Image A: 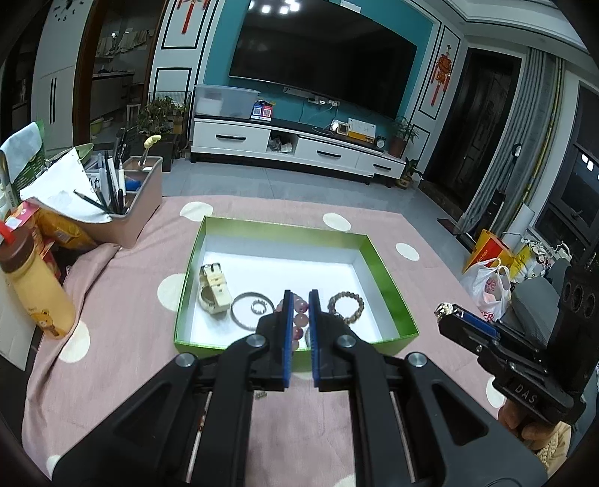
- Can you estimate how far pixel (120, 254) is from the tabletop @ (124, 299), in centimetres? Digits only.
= 9.7
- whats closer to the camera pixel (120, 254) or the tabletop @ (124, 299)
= tabletop @ (124, 299)
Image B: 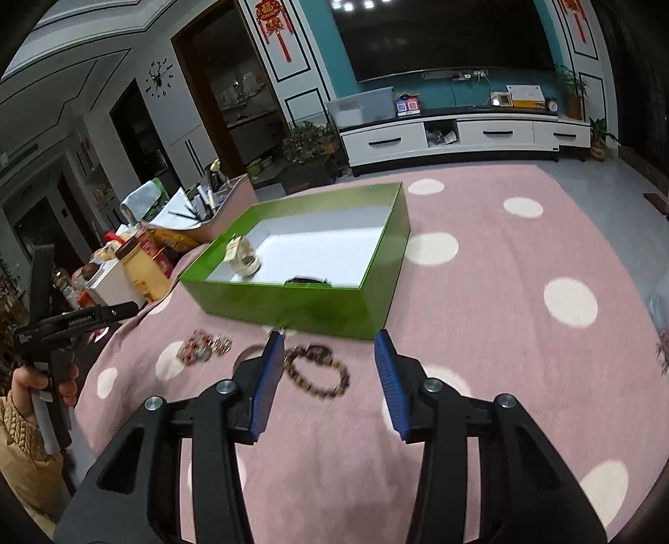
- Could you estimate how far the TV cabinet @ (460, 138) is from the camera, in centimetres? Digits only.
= 143.9
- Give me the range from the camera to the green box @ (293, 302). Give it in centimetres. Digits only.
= 23.6
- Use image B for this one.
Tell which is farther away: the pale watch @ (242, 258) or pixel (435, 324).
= pale watch @ (242, 258)
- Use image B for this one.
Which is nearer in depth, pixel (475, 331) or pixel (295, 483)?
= pixel (295, 483)
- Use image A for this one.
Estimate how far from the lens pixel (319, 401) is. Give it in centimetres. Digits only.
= 21.8
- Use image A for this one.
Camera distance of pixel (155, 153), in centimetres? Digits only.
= 131.8
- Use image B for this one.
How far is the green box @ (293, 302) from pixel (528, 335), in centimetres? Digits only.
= 22.4
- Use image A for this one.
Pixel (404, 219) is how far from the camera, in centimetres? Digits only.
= 68.3
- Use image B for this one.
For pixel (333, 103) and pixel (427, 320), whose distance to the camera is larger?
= pixel (333, 103)
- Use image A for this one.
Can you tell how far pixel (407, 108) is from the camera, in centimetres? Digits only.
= 201.6
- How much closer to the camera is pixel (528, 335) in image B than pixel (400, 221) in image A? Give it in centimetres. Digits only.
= 48.1
